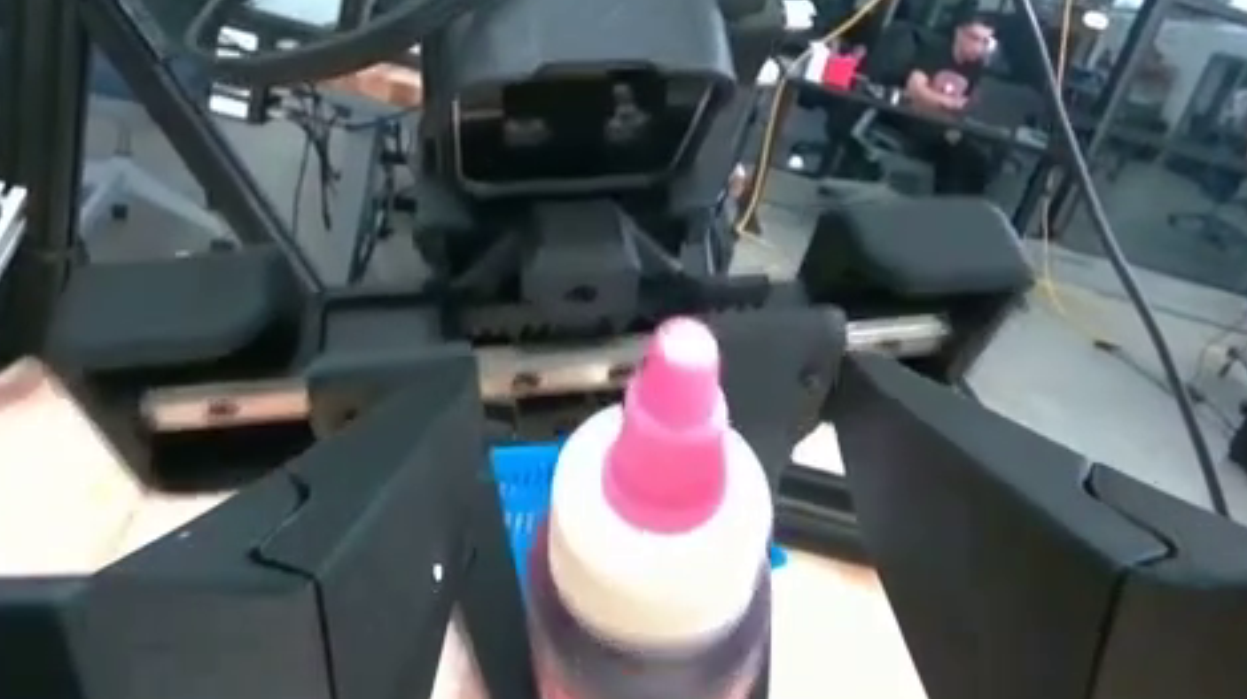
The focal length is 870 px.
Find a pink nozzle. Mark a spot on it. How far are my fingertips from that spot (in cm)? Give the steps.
Where the fingertips would meet: at (678, 401), depth ≈ 10.9 cm
Pink nozzle: at (668, 447), depth ≈ 9.2 cm
Ahead = object depth - fingertip depth = 9.2 - 10.9 = -1.7 cm
Right of the fingertips ≈ -0.3 cm
Down from the fingertips ≈ 0.2 cm
Distance = sqrt(ahead^2 + right^2 + down^2) = sqrt((-1.7)^2 + (-0.3)^2 + 0.2^2) = 1.7 cm
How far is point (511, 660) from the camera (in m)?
0.14
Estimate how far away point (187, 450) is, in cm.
17.5
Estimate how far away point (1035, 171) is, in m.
4.12
